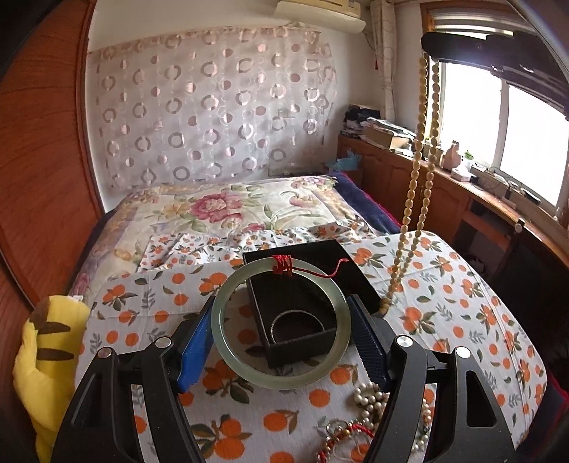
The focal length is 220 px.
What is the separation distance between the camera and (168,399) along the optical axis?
0.04 metres

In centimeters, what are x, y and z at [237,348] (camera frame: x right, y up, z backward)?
(-5.1, -11.7, -21.8)

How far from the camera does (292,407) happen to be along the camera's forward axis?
16.6 centimetres

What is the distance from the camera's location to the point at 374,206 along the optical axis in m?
1.12

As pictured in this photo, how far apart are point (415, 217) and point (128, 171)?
2447 mm

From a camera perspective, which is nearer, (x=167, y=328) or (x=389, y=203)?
(x=167, y=328)

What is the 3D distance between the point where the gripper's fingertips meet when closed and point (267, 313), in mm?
128

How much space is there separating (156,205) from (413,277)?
46.43 inches

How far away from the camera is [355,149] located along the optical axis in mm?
1876

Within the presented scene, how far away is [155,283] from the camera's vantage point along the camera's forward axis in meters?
0.28

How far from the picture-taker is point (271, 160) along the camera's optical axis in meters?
2.03

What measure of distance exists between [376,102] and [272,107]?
42.30 inches

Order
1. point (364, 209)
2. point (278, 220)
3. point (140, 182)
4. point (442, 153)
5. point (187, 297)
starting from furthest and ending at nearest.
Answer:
point (140, 182)
point (442, 153)
point (364, 209)
point (278, 220)
point (187, 297)

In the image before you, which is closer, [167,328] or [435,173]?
[167,328]

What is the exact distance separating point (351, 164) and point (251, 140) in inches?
36.62

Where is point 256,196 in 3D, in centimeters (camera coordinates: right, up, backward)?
(-15.2, 24.9, -116.7)

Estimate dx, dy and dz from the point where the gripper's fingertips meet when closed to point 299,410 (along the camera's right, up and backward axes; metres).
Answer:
(0.015, -0.124, -0.033)

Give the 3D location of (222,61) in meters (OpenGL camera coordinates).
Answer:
(-0.529, 1.539, -1.333)

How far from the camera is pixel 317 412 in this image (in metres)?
0.16

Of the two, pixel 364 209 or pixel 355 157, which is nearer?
pixel 364 209

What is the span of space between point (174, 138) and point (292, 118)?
110.1 cm

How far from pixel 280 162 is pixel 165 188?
3.888ft

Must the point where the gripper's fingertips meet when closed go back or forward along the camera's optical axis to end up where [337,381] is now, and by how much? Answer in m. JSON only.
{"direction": "forward", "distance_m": 0.057}

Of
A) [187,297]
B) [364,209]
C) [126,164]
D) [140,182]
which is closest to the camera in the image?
[187,297]

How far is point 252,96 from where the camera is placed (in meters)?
1.61

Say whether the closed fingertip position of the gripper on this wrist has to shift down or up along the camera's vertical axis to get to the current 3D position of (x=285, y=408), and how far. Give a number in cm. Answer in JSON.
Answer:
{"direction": "down", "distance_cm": 12.3}

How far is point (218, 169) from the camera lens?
75.44 inches
